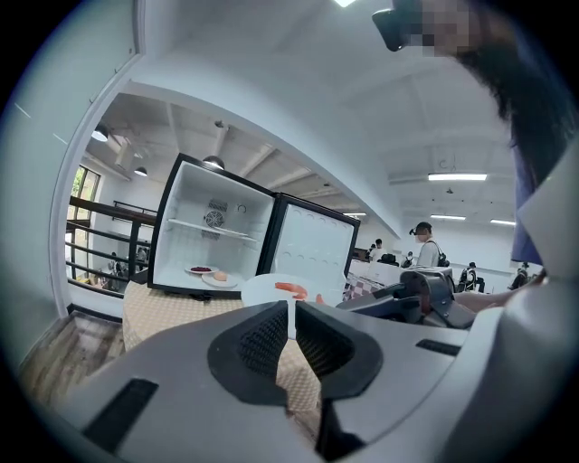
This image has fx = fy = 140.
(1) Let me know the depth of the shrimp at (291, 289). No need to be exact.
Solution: 21 cm
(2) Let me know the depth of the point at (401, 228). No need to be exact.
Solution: 474 cm
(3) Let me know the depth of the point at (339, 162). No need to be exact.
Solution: 210 cm
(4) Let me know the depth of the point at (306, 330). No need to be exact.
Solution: 9 cm
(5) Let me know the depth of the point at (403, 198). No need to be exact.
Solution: 399 cm
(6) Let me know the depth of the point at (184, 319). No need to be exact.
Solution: 31 cm
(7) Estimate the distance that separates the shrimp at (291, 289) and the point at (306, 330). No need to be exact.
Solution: 13 cm
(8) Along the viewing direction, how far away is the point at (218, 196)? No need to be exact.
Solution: 61 cm
